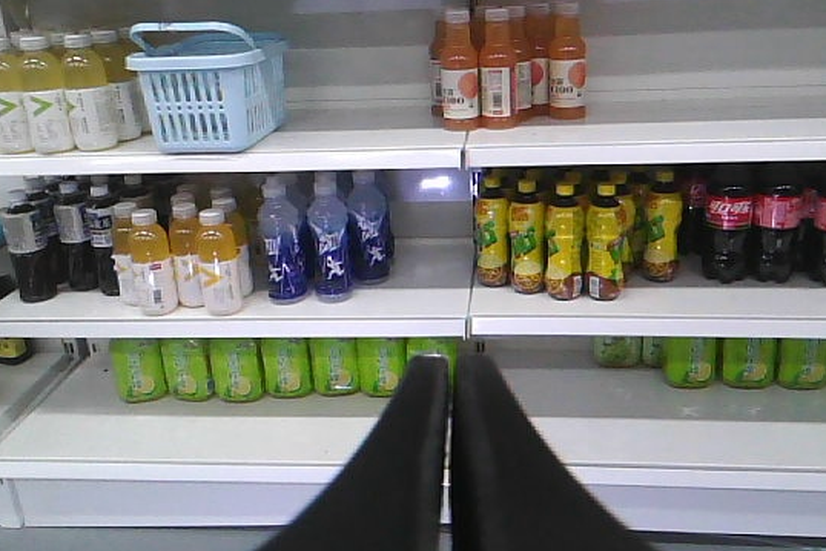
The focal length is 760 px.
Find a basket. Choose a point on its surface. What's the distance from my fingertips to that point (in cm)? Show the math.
Where the fingertips would meet: pixel (450, 412), depth ≈ 12.0 cm
Basket: pixel (212, 85), depth ≈ 116.1 cm
Forward = object depth − fingertip depth = 116.1 − 12.0 = 104.1 cm
Right of the fingertips ≈ -36.1 cm
Down from the fingertips ≈ -24.0 cm
Total distance = √(forward² + right² + down²) = √(104.1² + (-36.1)² + (-24.0)²) = 112.8 cm
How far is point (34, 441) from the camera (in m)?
1.443
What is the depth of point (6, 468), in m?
1.395
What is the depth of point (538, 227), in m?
1.159
